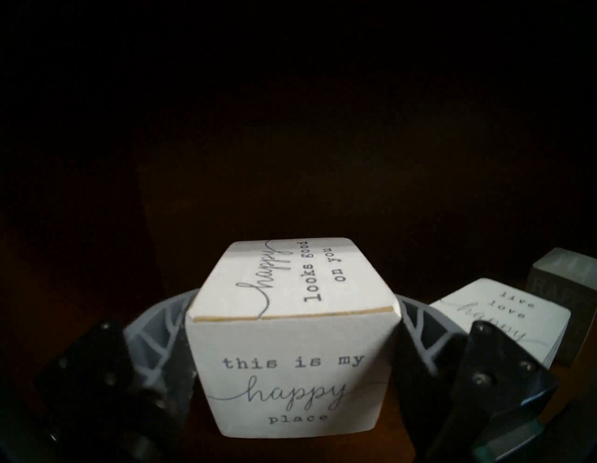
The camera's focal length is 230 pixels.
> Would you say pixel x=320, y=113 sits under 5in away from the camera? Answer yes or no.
no
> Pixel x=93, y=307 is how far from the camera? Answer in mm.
approximately 200mm
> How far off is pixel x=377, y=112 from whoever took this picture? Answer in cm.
approximately 27cm
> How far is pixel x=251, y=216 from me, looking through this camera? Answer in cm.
approximately 30cm
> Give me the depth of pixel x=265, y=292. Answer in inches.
approximately 3in
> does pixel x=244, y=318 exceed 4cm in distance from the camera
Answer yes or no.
yes
